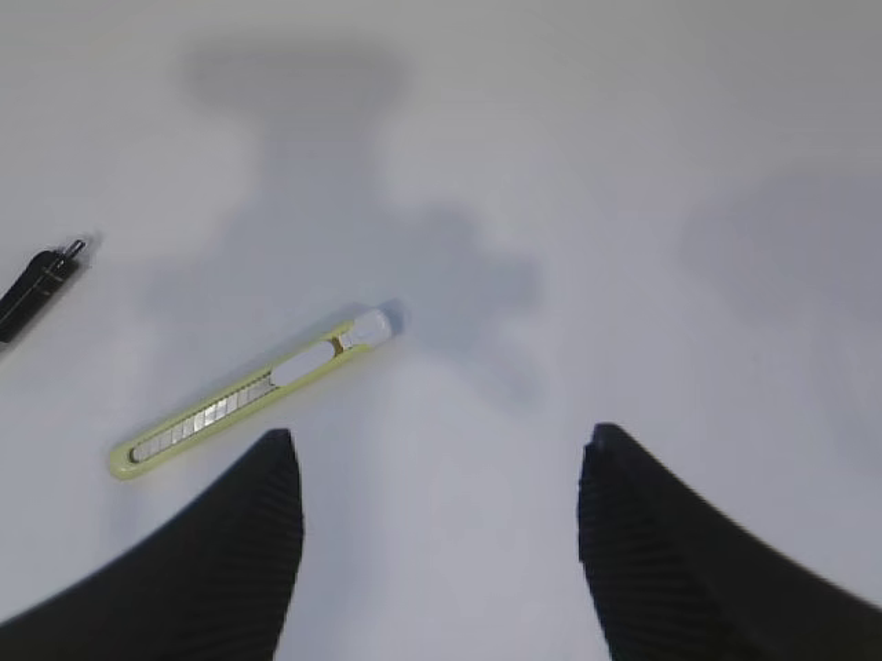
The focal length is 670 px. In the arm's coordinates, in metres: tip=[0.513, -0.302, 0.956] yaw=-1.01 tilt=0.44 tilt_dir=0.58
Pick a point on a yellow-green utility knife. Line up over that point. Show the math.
Yellow-green utility knife: at (363, 333)
Going straight down, the gripper lands at: (431, 368)
Offset right in the image ≈ -0.028 m
Offset up in the image ≈ 0.015 m
Image right, in the arm's axes = (cos(yaw), sin(yaw)) = (cos(-1.01), sin(-1.01)) = (0.532, -0.847)
Image up, in the arm's axes = (-sin(yaw), cos(yaw)) = (0.847, 0.532)
Move = offset right × image right + offset up × image up = -0.028 × (0.532, -0.847) + 0.015 × (0.847, 0.532) = (-0.002, 0.032) m
Goal = tip + move = (0.513, -0.302) + (-0.002, 0.032) = (0.511, -0.270) m
Length of the move = √((-0.002)² + 0.032²) = 0.032 m
Lined up before moving (within 0.02 m)? 0.032 ≥ 0.02, so no
